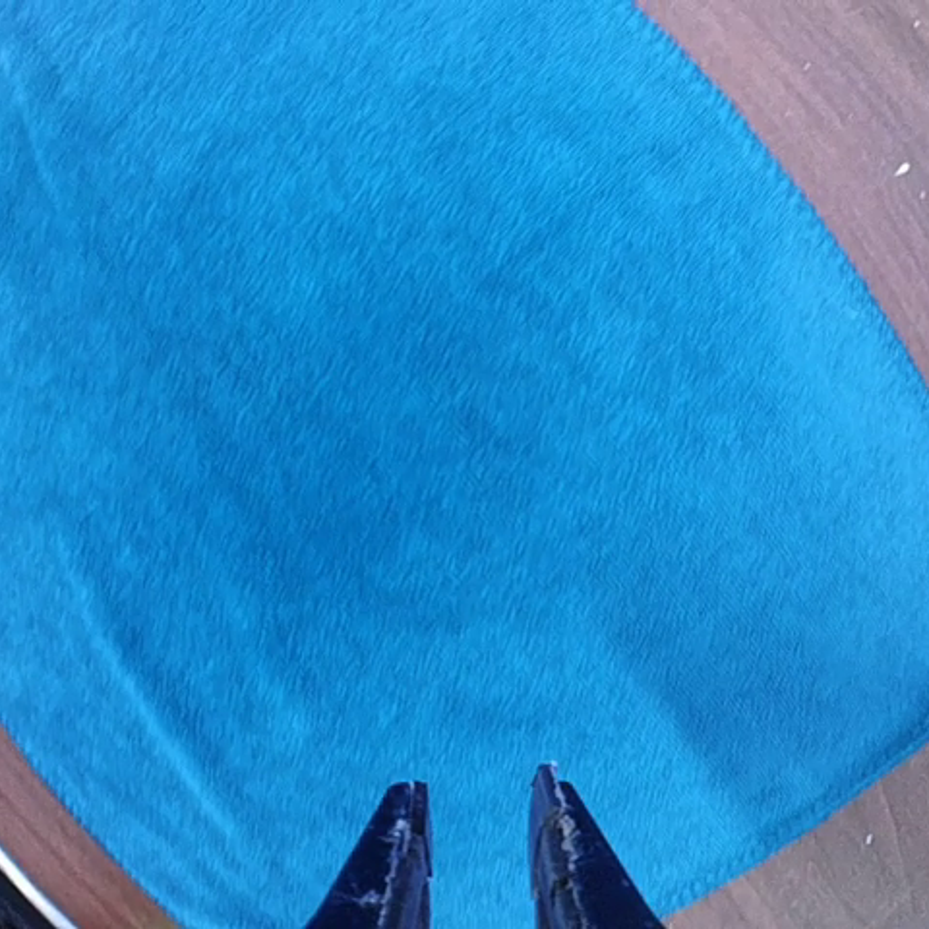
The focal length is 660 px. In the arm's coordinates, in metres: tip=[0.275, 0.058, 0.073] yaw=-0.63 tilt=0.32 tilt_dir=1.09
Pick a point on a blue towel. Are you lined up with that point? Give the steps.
Blue towel: pixel (368, 395)
Going straight down, the gripper lands at: (492, 660)
Gap right in the picture ≈ -0.028 m
Gap up in the picture ≈ 0.065 m
Picture right, in the arm's axes = (cos(yaw), sin(yaw)) = (cos(-0.63), sin(-0.63)) = (0.808, -0.589)
Picture up, in the arm's axes = (-sin(yaw), cos(yaw)) = (0.589, 0.808)
Move = gap right × picture right + gap up × picture up = -0.028 × (0.808, -0.589) + 0.065 × (0.589, 0.808) = (0.016, 0.069) m
Goal = tip + move = (0.275, 0.058) + (0.016, 0.069) = (0.291, 0.127) m
Length of the move = √(0.016² + 0.069²) = 0.071 m
Lined up (within 0.02 m)? 0.071 ≥ 0.02, so no
